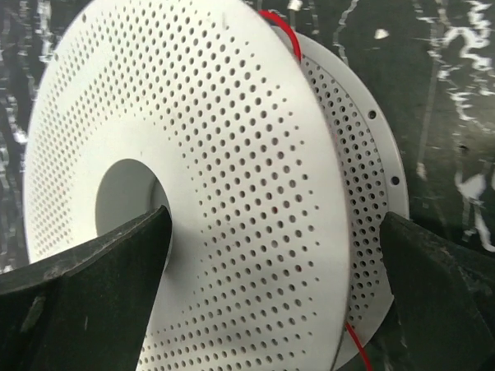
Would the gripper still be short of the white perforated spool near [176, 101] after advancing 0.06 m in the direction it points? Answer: No.
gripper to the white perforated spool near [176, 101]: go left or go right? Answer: left
